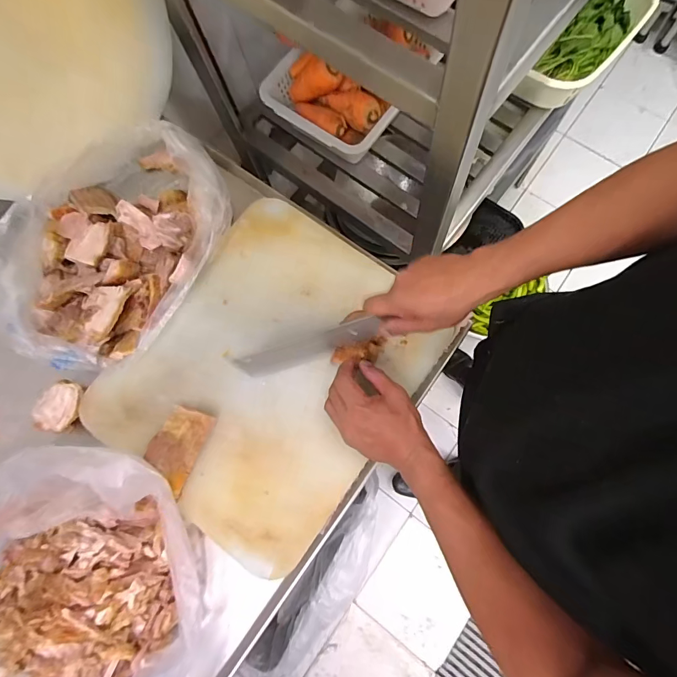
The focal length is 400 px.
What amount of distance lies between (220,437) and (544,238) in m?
0.43

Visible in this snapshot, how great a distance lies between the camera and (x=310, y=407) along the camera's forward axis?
52.8cm

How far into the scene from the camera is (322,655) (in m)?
1.22

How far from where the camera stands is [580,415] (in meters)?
0.26

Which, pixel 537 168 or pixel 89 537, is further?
pixel 537 168

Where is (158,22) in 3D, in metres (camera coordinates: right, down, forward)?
(-0.245, -0.434, 0.547)

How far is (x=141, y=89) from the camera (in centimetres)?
59.6

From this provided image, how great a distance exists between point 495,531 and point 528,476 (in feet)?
0.29

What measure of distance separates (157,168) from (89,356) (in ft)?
1.02

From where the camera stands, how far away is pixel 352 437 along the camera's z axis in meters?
0.46

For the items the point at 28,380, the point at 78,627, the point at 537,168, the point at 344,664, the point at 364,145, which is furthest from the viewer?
the point at 537,168

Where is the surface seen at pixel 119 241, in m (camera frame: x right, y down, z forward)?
(-0.306, -0.138, 0.583)

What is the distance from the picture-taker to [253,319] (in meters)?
0.56

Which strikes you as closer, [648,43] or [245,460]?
[245,460]

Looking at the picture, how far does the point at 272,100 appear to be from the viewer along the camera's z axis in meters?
0.71

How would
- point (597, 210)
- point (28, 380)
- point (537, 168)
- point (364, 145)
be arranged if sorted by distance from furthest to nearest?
point (537, 168) > point (364, 145) > point (28, 380) > point (597, 210)

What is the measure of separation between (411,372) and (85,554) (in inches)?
16.31

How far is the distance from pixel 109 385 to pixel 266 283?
0.24 meters

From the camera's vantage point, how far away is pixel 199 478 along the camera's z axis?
50.7 centimetres

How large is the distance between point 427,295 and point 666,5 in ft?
6.44

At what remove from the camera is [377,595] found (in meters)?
1.25

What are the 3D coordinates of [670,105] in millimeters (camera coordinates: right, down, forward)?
(1312, -923, 1442)

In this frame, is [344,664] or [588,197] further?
[344,664]
